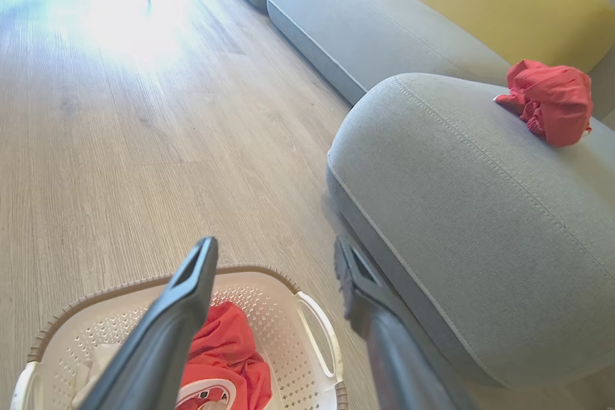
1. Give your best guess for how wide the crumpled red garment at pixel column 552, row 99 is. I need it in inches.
5.3 in
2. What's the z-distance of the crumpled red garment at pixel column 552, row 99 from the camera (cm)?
42.1 cm
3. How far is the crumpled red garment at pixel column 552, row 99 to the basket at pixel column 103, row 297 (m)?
0.652 m
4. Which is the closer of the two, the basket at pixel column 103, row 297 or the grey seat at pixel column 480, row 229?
the basket
